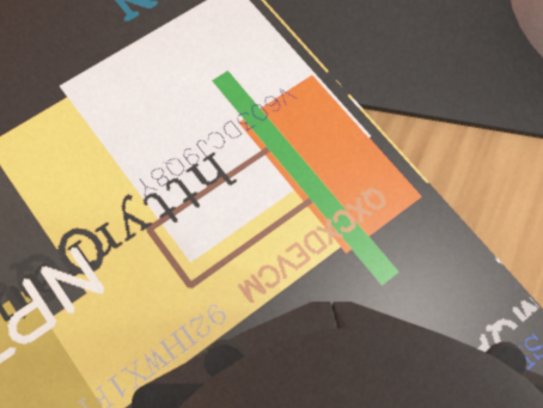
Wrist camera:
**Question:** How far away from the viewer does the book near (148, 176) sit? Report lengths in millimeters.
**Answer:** 150 millimeters

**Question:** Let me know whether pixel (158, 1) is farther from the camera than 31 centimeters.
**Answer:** no

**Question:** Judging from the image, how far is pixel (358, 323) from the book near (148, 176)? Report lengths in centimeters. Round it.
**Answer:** 6 centimeters

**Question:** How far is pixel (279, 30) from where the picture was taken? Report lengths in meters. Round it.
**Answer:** 0.17 meters

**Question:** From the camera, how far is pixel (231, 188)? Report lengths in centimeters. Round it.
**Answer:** 15 centimeters

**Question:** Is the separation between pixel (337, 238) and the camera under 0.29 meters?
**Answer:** yes

